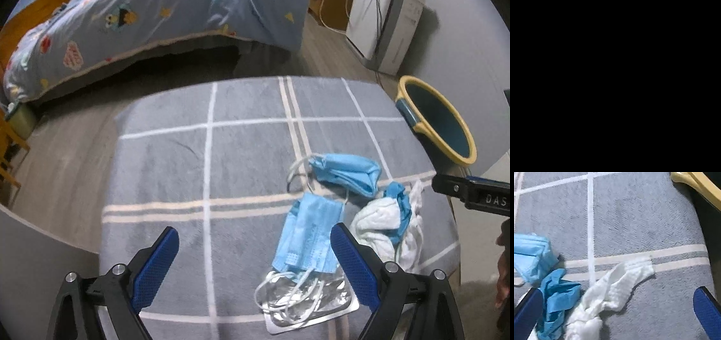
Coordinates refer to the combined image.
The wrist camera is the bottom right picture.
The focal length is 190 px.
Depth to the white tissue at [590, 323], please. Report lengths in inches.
6.4 inches
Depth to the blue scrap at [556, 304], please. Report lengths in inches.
6.2 inches
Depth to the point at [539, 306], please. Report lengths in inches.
4.1 inches
